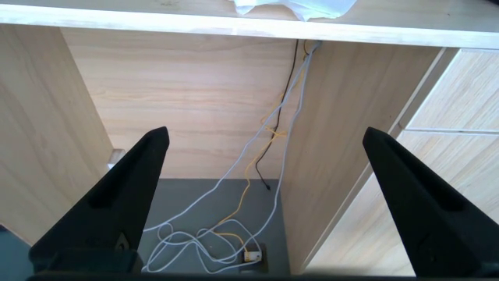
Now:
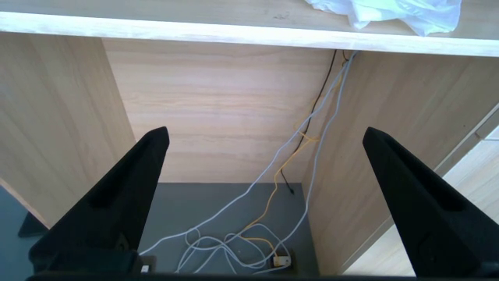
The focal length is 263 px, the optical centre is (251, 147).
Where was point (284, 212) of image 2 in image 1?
[259, 208]
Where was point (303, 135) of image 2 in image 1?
[272, 130]
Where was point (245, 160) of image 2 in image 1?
[219, 156]
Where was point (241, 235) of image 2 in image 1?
[213, 230]
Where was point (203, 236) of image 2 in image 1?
[176, 231]
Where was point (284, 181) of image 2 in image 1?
[260, 177]
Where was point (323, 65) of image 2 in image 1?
[286, 59]
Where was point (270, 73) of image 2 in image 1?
[234, 68]
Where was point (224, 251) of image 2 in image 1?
[195, 246]
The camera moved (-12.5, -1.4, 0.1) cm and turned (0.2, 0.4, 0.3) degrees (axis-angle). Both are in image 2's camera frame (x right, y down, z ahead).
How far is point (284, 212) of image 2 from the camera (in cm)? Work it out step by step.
Same point in image 1: (259, 208)
Lens distortion: small
With the camera's turn undone = (259, 208) rotated by (-0.2, -0.4, -0.3) degrees = (257, 209)
Parallax in x = 257 - 284 = -27 px
Pixels from centre = 257 - 251 = 6 px
Depth = (focal length * move right - pixels from centre * move ahead) / parallax = (263 * (-12.5) - 6 * 0.1) / (-27) = (-3287.5 - 0.6) / (-27) = -3288.1 / (-27) = 121.8 cm
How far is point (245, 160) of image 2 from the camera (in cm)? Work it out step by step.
Same point in image 1: (219, 156)
Lens distortion: small
With the camera's turn undone = (219, 156) rotated by (-0.2, -0.4, -0.3) degrees = (217, 157)
Parallax in x = 217 - 245 = -28 px
Pixels from centre = 217 - 251 = -34 px
Depth = (focal length * move right - pixels from centre * move ahead) / parallax = (263 * (-12.5) - (-34) * 0.1) / (-28) = (-3287.5 - (-3.4)) / (-28) = -3284.1 / (-28) = 117.3 cm
